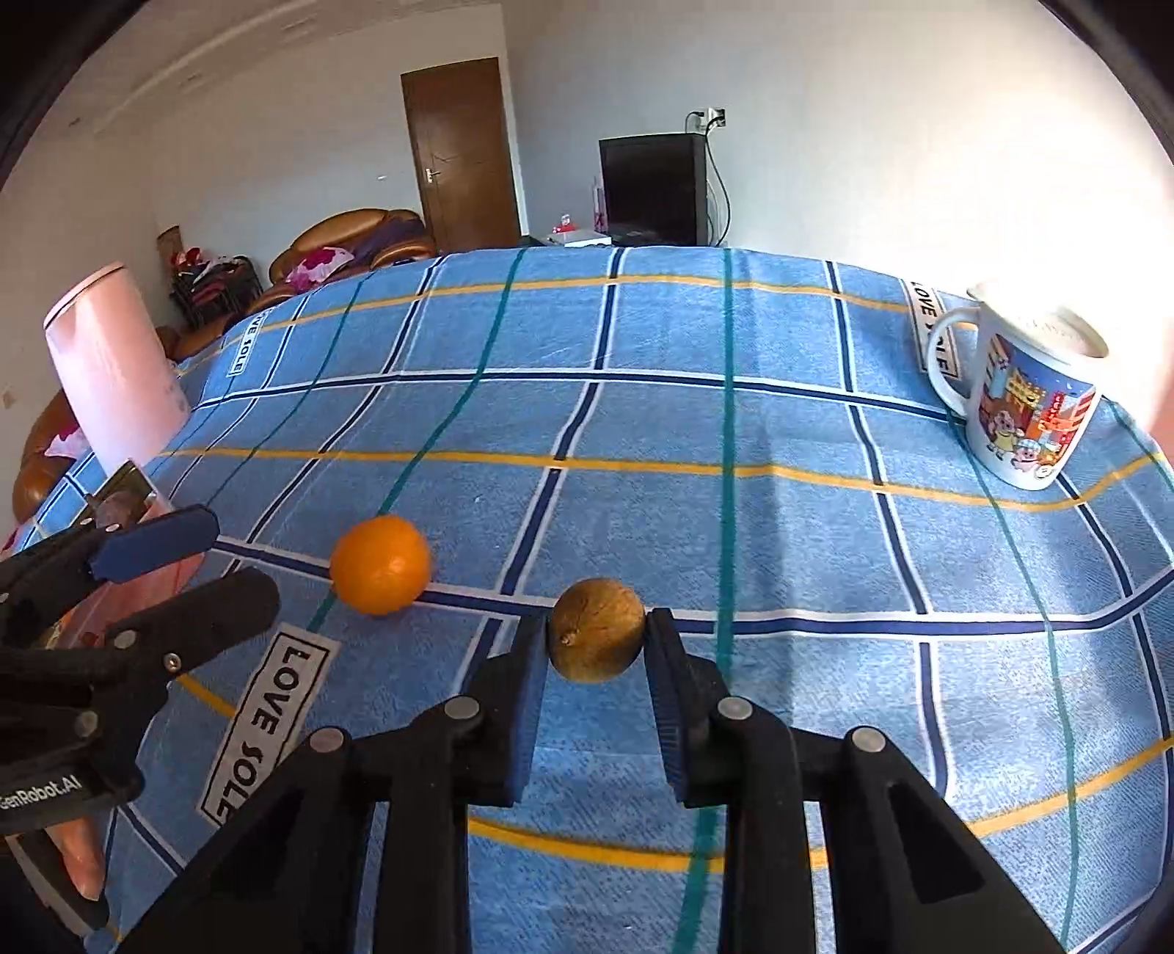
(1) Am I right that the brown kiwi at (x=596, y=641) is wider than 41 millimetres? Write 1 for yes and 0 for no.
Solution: 0
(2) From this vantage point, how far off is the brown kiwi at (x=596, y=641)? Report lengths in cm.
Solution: About 10.7 centimetres.
